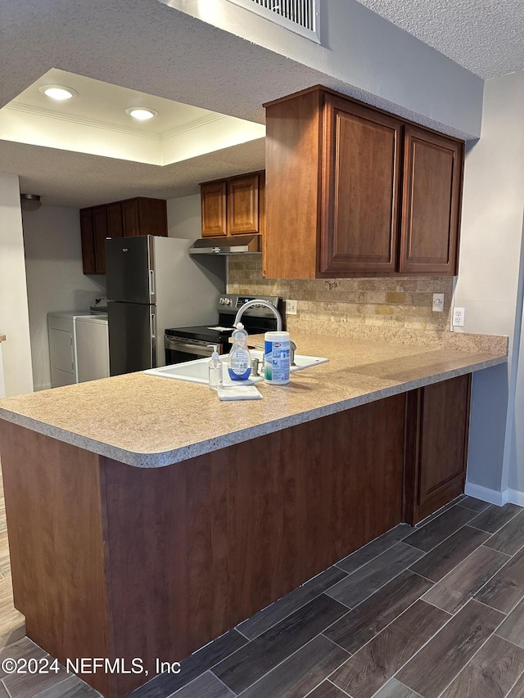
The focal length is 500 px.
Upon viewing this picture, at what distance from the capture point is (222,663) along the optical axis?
5.42ft

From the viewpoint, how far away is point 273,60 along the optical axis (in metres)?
1.70

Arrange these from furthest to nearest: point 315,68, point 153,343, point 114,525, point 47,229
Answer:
point 47,229 → point 153,343 → point 315,68 → point 114,525

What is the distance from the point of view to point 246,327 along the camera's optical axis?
4004 mm

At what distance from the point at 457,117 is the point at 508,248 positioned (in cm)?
70

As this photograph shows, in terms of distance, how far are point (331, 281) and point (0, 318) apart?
2635mm

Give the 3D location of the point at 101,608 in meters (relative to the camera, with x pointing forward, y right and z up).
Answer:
(1.46, -0.47, -0.75)

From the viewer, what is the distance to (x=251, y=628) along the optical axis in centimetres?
182

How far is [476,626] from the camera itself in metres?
1.83

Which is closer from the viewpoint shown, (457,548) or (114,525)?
(114,525)

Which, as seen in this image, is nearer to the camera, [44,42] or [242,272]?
[44,42]

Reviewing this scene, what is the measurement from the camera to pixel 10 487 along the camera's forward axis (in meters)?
1.77

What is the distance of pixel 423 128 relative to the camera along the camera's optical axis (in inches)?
95.5

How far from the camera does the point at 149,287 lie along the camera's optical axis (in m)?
3.83

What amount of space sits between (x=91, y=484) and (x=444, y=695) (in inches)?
48.7

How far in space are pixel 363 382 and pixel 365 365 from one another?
0.38m

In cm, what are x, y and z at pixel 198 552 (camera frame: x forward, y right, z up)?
(167, -21, -68)

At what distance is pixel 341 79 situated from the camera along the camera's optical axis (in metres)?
1.86

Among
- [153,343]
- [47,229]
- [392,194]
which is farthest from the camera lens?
[47,229]

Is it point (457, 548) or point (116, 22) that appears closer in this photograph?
point (116, 22)

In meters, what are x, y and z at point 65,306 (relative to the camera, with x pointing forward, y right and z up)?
(5.73, -2.23, 0.48)

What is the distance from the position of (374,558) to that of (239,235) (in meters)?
2.41

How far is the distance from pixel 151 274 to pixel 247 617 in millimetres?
2602
